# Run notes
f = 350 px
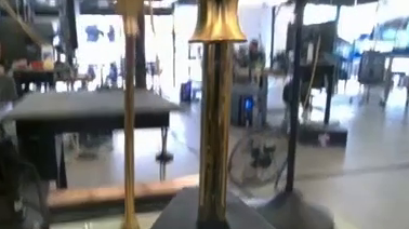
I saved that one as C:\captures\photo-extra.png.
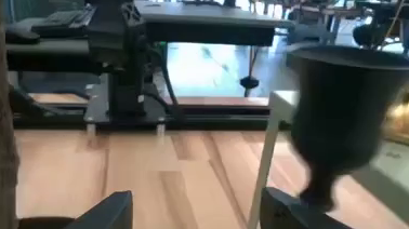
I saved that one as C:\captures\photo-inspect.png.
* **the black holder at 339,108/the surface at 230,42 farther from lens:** the surface at 230,42
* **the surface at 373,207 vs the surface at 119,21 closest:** the surface at 373,207
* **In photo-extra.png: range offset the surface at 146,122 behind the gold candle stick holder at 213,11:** 83 centimeters
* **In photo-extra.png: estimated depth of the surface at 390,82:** 515 centimeters
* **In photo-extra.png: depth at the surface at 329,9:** 506 centimeters
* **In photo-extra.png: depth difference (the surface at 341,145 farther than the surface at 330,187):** 117 centimeters
